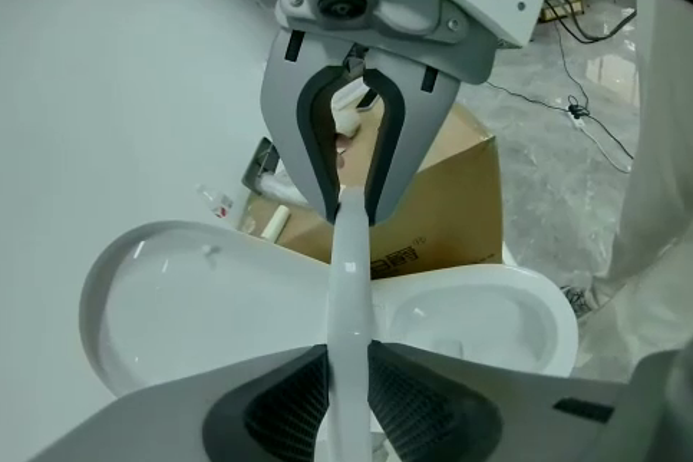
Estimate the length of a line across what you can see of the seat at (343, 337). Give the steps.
Real span ~ 2.3 cm
Opposite edges: (327, 337), (370, 337)
Span in pixels = 370 - 327 = 43 px
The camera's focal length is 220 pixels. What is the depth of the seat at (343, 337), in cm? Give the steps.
Depth = focal length * real span / span in pixels = 220 * 2.3 / 43 = 11.8 cm
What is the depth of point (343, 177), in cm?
54.0
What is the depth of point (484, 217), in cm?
47.4
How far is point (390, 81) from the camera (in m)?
0.09
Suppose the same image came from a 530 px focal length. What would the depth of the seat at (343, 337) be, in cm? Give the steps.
Depth = focal length * real span / span in pixels = 530 * 2.3 / 43 = 28.3 cm
